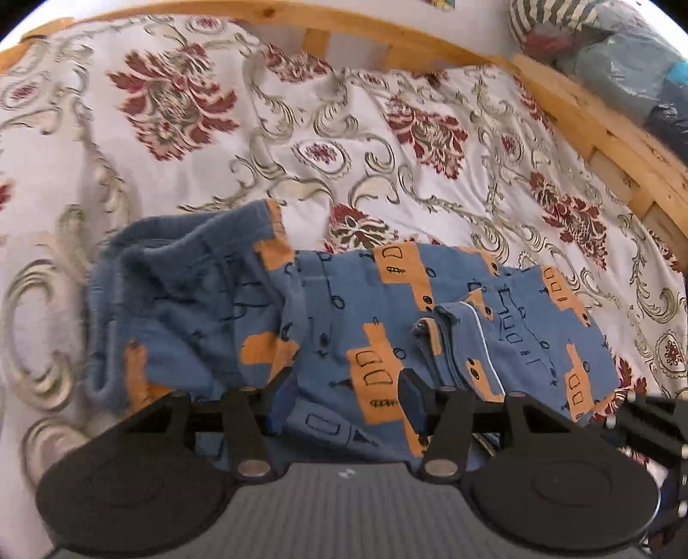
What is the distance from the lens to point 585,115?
497 mm

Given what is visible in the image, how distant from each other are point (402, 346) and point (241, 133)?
0.278 metres

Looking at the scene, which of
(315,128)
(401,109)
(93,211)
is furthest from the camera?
(401,109)

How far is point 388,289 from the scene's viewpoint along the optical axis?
0.812 feet

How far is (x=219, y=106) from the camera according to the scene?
0.293 meters

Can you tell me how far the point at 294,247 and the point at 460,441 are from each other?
209mm

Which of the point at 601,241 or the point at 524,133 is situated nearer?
the point at 601,241

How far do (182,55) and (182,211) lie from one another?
0.233 m

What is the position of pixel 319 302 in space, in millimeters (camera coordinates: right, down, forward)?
(-19, 3, 210)

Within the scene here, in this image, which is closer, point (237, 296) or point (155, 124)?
point (237, 296)

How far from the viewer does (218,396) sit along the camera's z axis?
15.1 centimetres

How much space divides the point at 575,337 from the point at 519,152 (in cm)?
37.6

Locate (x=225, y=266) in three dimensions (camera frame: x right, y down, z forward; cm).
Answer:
(-6.9, -1.7, 16.9)

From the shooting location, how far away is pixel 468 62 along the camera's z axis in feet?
1.945

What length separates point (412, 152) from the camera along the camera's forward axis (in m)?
0.403

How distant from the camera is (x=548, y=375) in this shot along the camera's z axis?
0.223 m

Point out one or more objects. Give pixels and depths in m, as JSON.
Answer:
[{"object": "pants", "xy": [344, 318], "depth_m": 0.214}, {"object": "floral bedspread", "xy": [172, 129], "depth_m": 0.250}]

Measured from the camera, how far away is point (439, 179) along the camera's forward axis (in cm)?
40.9
